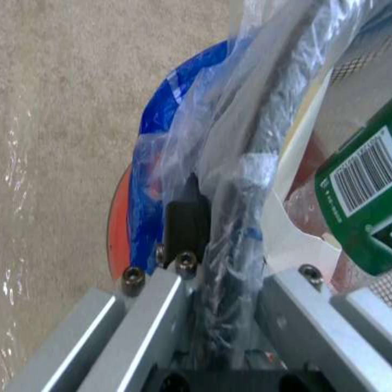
Find the distance between the point at (98, 162) and the camera. Measure in millimeters. A rough figure will do. Answer in a sentence.
The camera is 464mm from the point at (98, 162).
Is the distance from the camera to the point at (41, 19) smaller than the distance from the camera to the point at (150, 25)?
Yep
Now find how far the point at (75, 70) is from the point at (1, 38). Measure in millimeters. A rough figure will do. Answer in a sentence.
It comes to 124mm.
Quick one: depth of the point at (75, 70)? Measure in millimeters. A rough figure will do. Answer in a sentence.
It's 491mm away.
